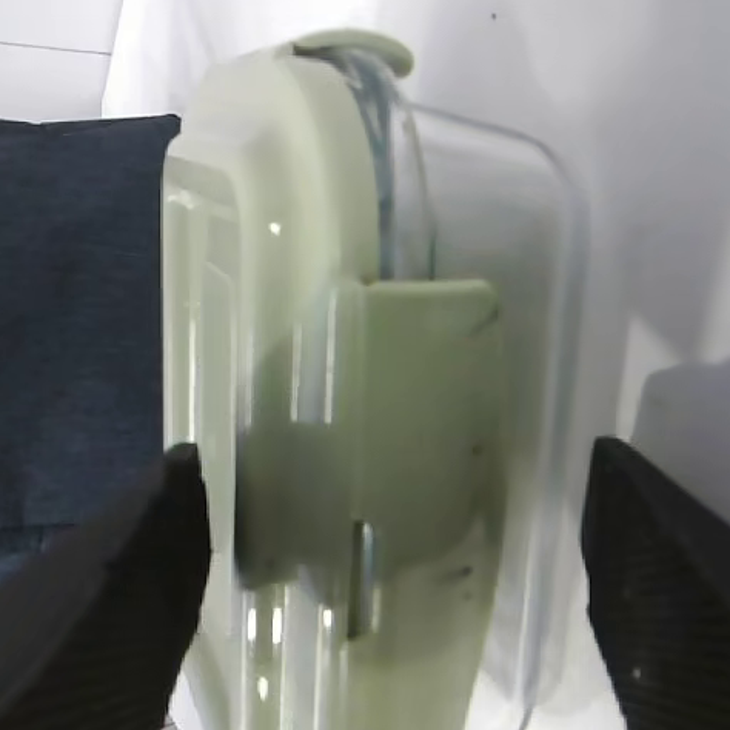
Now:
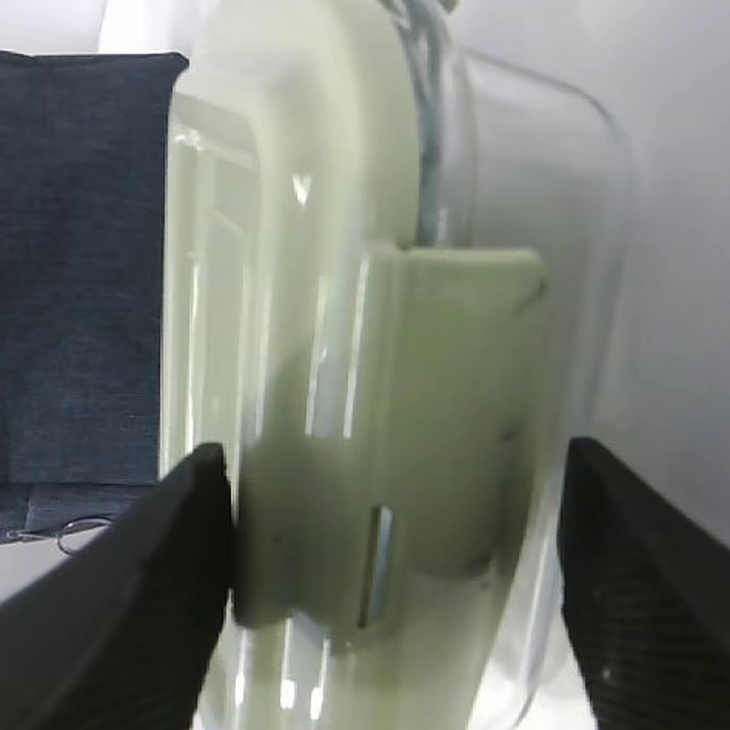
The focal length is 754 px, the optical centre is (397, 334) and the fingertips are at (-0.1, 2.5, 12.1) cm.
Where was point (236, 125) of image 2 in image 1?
[219, 183]
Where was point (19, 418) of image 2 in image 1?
[31, 462]
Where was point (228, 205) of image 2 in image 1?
[217, 256]
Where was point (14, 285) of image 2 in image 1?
[25, 336]
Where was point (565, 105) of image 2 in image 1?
[513, 150]
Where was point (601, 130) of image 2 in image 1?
[548, 169]
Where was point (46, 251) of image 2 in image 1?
[55, 303]
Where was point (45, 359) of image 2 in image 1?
[55, 405]
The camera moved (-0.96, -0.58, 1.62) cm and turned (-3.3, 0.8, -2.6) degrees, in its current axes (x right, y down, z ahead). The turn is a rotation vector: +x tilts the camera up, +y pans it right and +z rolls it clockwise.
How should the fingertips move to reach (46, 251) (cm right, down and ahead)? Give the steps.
In image 1: (55, 303)
Lens distortion: small
Without the rotation = (55, 303) rotated by (3.3, -0.8, 2.6) degrees = (43, 243)
Parallax in y = 243 - 251 = -8 px, too small to triangulate
Depth by eye ≈ 33.4 cm
Right of the camera ≈ -15.4 cm
Down from the camera ≈ -3.6 cm
From the fingertips = (right, down, depth) - fingertips = (-15.4, -3.6, 33.4) - (-0.1, 2.5, 12.1) = (-15.3, -6.1, 21.3) cm
If I closed now, would that point be between the fingertips? no
